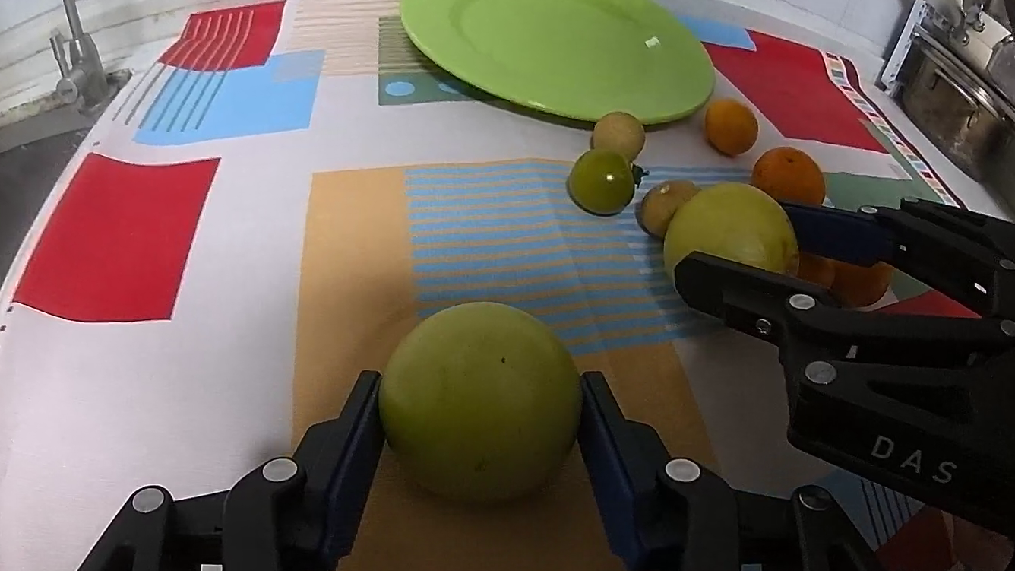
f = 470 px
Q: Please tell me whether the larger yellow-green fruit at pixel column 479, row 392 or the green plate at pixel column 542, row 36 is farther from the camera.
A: green plate
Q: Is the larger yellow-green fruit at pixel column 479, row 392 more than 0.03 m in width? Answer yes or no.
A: yes
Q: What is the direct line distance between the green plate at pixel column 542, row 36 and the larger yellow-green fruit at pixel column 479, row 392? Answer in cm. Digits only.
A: 28.7
